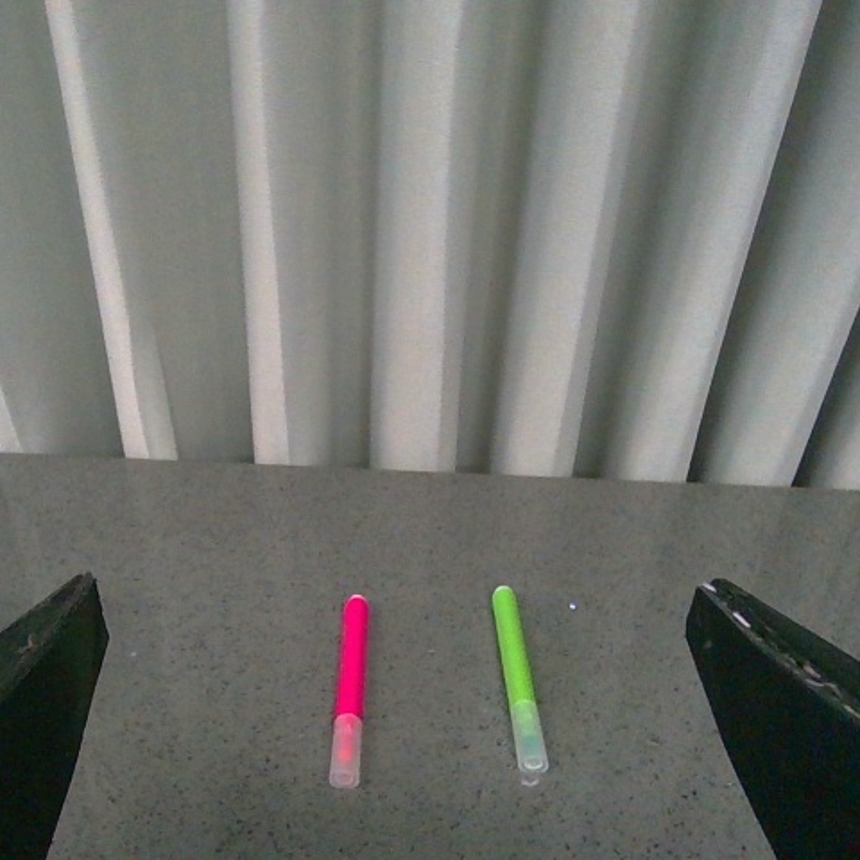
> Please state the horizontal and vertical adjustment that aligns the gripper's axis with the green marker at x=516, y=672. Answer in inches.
right by 4.1 and down by 10.2
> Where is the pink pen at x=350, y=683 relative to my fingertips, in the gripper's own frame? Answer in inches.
right by 0.2, down by 10.2 and forward by 8.3
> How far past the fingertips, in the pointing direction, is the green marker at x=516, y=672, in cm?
21.8
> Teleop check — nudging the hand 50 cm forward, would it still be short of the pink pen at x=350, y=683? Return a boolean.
false
